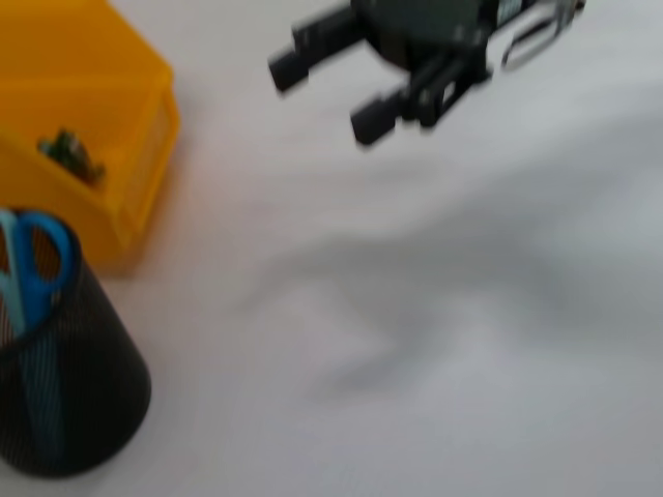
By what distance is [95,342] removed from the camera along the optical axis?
0.267m

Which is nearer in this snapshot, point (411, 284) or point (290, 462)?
point (290, 462)

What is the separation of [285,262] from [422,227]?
8.7cm

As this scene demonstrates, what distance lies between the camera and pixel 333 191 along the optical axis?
1.371 feet

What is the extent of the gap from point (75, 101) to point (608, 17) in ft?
1.410

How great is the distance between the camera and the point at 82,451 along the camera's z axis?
0.958 ft

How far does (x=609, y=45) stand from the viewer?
505 millimetres

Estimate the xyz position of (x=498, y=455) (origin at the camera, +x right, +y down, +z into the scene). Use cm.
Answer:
(7.9, 9.3, 28.9)

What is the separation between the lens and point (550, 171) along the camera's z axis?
41.2 centimetres

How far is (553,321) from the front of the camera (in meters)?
0.334

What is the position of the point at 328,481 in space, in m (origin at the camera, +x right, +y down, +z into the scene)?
(0.002, 0.105, 0.287)

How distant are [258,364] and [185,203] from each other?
0.466ft

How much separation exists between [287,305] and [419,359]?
3.16 inches

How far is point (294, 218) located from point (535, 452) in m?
0.198

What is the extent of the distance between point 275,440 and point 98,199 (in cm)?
15.2

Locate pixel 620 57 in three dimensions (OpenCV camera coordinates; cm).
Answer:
(22.8, -15.0, 49.2)

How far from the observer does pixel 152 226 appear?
0.410 m

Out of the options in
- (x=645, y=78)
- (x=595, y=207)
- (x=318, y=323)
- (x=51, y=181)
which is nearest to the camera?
(x=51, y=181)

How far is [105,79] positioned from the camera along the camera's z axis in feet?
1.370

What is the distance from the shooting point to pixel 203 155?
45.6cm

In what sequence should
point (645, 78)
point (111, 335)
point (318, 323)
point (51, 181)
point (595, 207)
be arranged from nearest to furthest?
point (111, 335), point (51, 181), point (318, 323), point (595, 207), point (645, 78)

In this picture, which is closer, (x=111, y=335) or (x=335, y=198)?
(x=111, y=335)

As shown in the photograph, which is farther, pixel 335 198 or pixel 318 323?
pixel 335 198
